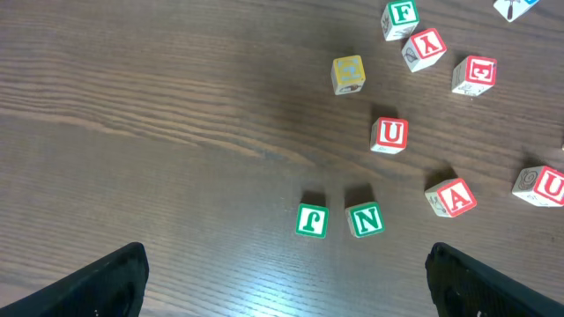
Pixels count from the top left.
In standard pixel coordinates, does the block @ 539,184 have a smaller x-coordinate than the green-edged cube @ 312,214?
No
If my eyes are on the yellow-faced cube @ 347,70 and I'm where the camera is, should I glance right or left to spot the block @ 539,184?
Right
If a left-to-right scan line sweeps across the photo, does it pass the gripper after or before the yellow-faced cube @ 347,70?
Before
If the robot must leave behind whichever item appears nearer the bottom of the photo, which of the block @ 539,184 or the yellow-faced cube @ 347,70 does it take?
The yellow-faced cube
